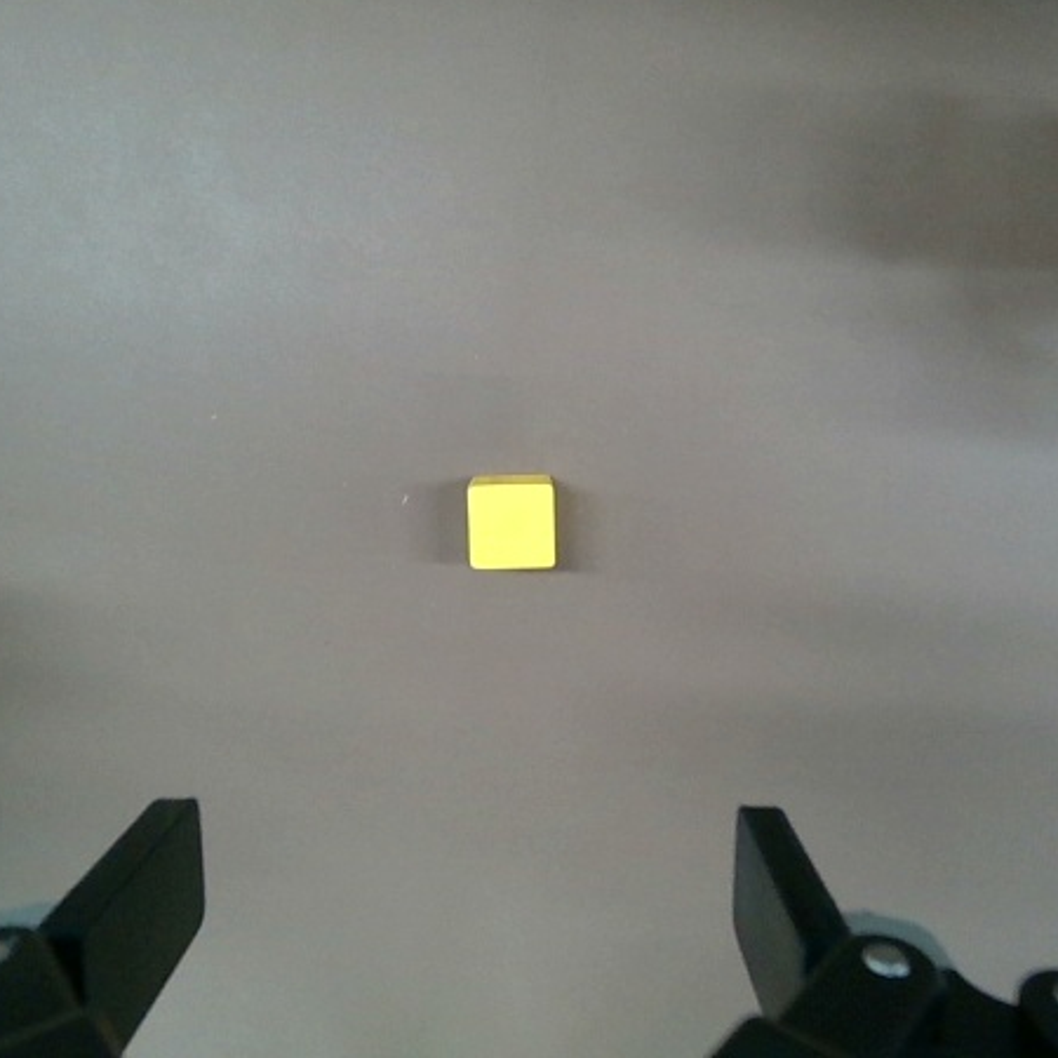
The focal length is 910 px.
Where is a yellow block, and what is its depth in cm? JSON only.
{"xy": [511, 523], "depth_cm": 52.9}
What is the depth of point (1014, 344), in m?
0.556
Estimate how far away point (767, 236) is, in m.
0.549
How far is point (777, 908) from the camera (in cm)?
12.1
